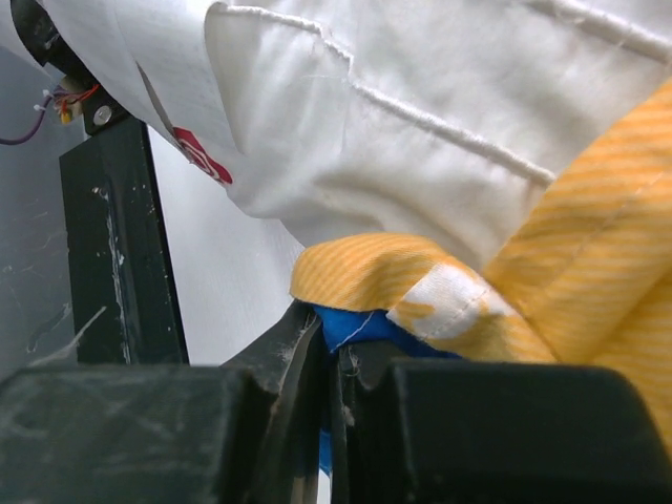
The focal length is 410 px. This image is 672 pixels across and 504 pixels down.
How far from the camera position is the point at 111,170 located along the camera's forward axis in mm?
511

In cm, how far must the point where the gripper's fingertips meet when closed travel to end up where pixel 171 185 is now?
39.0

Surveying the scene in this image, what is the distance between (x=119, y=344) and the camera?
0.447 meters

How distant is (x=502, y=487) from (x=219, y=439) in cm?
2.1

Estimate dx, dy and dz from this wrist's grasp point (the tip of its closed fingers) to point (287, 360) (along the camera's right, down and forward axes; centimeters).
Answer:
(-0.7, 0.3, -6.6)

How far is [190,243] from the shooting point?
45.0cm

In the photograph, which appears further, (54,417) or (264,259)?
(264,259)

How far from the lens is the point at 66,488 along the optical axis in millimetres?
28

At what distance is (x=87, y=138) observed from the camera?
1.787ft

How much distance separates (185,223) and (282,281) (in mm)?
142

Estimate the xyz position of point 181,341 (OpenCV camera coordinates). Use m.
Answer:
(-0.158, 0.092, 0.424)

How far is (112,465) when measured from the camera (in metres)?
0.029

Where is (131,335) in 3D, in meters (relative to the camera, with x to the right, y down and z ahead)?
(-0.219, 0.089, 0.444)

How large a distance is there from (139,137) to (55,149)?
149 millimetres

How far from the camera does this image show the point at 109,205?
0.498 m

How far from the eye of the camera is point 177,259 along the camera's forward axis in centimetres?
45.0

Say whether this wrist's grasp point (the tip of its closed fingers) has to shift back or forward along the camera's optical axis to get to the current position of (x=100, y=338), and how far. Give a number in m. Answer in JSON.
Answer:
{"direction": "forward", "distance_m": 0.307}

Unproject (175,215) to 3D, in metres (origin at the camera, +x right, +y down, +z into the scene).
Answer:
(-0.179, -0.042, 0.465)

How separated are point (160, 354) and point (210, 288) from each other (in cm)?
8.7

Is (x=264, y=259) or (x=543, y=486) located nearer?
(x=543, y=486)

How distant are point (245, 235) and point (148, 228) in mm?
128

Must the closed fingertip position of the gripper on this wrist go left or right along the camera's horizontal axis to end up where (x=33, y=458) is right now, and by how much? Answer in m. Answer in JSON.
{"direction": "left", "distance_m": 0.019}

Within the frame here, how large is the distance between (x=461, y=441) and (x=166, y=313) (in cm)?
45.1

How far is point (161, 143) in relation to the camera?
0.499 meters
